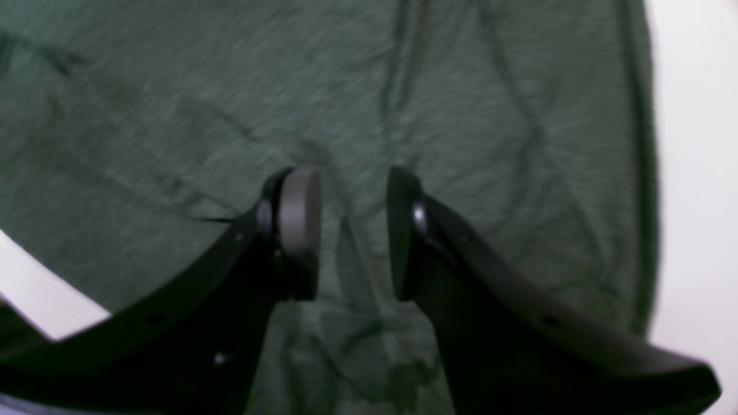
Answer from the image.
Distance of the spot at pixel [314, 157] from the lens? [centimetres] 19.1
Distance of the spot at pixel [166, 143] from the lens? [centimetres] 18.2
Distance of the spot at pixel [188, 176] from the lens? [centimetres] 18.4
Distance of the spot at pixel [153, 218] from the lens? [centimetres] 18.1
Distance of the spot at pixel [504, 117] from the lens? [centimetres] 20.4
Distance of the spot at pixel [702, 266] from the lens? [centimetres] 22.1
